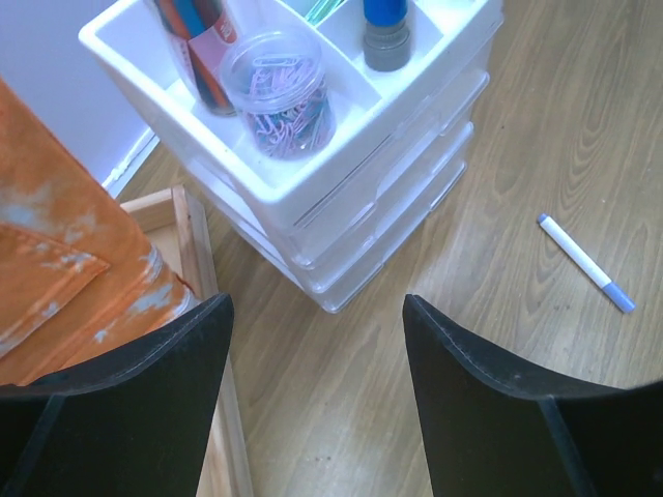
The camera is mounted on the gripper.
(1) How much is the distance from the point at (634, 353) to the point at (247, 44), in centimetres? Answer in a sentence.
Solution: The distance of the point at (634, 353) from the point at (247, 44) is about 41.6 centimetres.
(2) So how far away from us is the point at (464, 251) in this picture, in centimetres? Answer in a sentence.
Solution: Relative to the camera, the point at (464, 251) sits at a depth of 43.5 centimetres.
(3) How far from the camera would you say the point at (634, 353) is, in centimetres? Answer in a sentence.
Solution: From the lens, the point at (634, 353) is about 37.1 centimetres away.
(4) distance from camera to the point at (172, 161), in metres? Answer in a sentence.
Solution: Relative to the camera, the point at (172, 161) sits at a depth of 0.547 metres.
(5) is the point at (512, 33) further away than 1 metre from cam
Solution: no
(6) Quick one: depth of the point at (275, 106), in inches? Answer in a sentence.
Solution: Seen from the camera, the point at (275, 106) lies at a depth of 8.7 inches.
